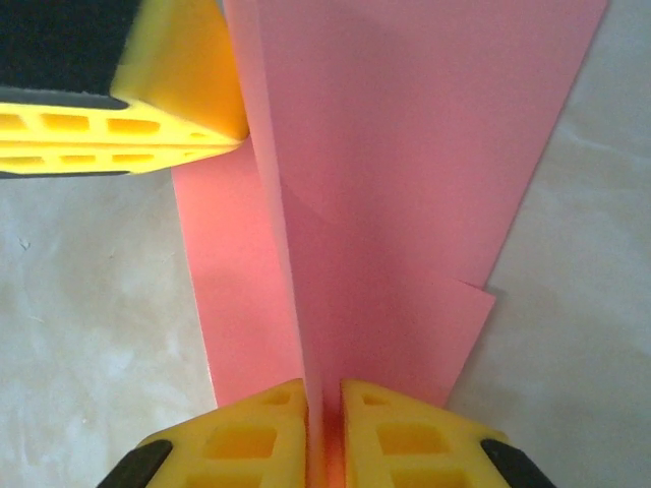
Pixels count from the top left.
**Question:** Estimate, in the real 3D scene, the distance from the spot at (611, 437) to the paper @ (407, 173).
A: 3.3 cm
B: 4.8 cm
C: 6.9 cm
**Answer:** C

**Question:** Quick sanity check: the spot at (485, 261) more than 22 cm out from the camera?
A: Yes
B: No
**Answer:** B

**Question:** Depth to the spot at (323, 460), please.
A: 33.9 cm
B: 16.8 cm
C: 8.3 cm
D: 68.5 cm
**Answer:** C

